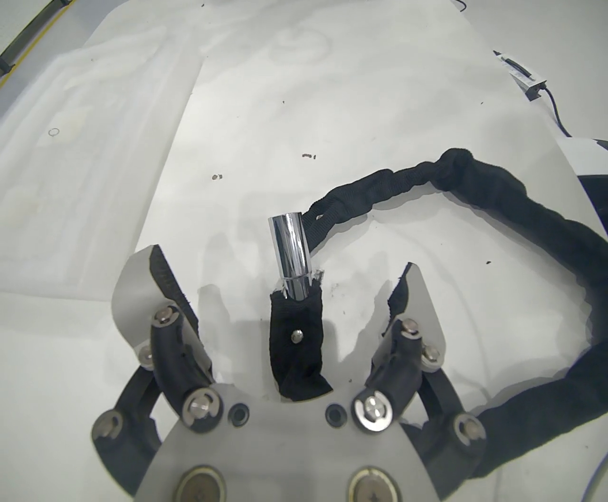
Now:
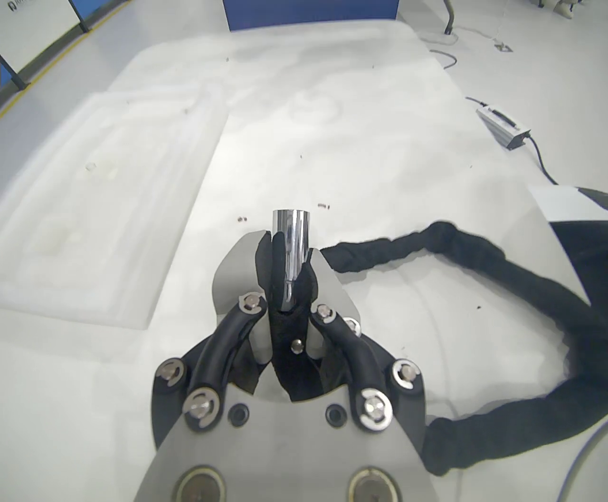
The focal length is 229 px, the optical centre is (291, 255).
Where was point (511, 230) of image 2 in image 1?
[528, 173]
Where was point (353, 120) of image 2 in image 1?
[345, 57]
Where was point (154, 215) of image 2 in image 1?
[114, 174]
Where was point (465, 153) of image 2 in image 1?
[475, 88]
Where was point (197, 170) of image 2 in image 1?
[166, 124]
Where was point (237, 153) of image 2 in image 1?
[211, 103]
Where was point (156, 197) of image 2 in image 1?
[114, 155]
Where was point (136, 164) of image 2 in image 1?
[97, 123]
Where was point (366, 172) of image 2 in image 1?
[359, 114]
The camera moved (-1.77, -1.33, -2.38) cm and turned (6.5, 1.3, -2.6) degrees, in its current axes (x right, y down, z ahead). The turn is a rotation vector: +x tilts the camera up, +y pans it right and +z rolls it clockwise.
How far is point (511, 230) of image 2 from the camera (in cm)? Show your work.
In image 1: (528, 173)
Lens distortion: too large to triangulate
Depth ~ 19.3 cm
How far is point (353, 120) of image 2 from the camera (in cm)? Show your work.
In image 1: (345, 57)
Lens distortion: too large to triangulate
Depth ~ 28.8 cm
